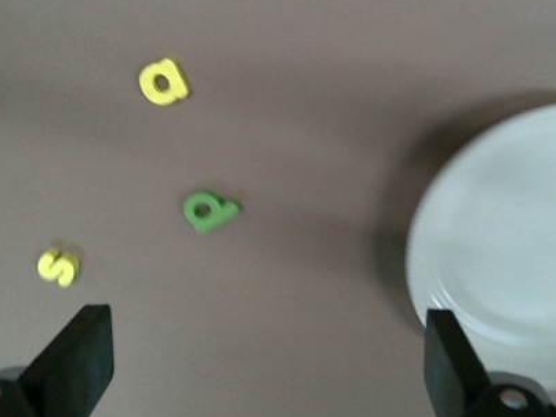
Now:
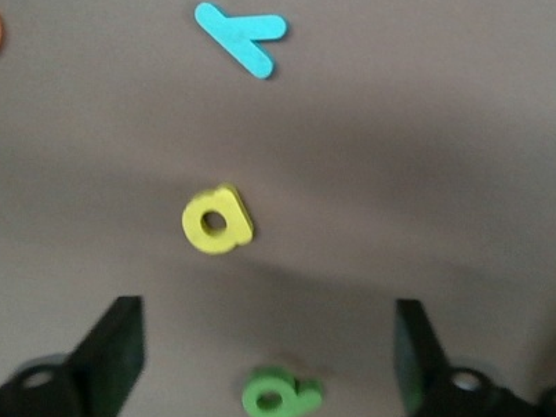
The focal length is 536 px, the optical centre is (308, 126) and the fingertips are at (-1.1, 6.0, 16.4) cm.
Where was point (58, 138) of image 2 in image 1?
[55, 25]
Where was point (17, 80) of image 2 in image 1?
out of view
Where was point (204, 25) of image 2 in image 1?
out of view
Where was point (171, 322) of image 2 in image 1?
[133, 154]
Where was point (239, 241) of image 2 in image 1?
[179, 96]
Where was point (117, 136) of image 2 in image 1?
[95, 22]
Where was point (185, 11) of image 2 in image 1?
out of view
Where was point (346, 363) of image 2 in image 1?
[255, 185]
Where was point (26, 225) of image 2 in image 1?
[34, 87]
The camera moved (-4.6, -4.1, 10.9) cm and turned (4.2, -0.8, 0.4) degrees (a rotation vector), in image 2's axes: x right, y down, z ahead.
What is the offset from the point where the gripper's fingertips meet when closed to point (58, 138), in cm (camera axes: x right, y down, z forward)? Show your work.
Match in image 1: (55, 25)
Lens distortion: small
Without the rotation = (55, 25) rotated by (-4.2, 0.8, -0.4) degrees = (66, 67)
Parallax in y = 67 − 138 = -71 px
Pixels from centre = 67 − 126 = -59 px
Depth = (focal length × move down − pixels from centre × move ahead) ÷ parallax = (536 × (-4.1) − (-59) × 10.9) ÷ (-71) = (-2197.6 − (-643.1)) ÷ (-71) = -1554.5 ÷ (-71) = 21.9 cm
Right of the camera = (x − centre x) × depth ÷ focal length = (58 − 308) × 21.9 ÷ 536 = -10.2 cm
Down from the camera = (y − centre y) × depth ÷ focal length = (138 − 126) × 21.9 ÷ 536 = 0.5 cm
Offset = (right, down, depth) − fingertips = (-10.2, 0.5, 21.9) − (-1.1, 6.0, 16.4) = (-9.1, -5.5, 5.5) cm
Between the fingers? no
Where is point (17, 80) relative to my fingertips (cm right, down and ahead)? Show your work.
Match in image 1: out of view, so can't triangulate
Depth by eye ≈ 20.8 cm
Right of the camera = (x − centre x) × depth ÷ focal length = (17 − 308) × 20.8 ÷ 536 = -11.3 cm
Down from the camera = (y − centre y) × depth ÷ focal length = (80 − 126) × 20.8 ÷ 536 = -1.8 cm
Offset = (right, down, depth) − fingertips = (-11.3, -1.8, 20.8) − (-1.1, 6.0, 16.4) = (-10.2, -7.8, 4.4) cm
Between the fingers? no
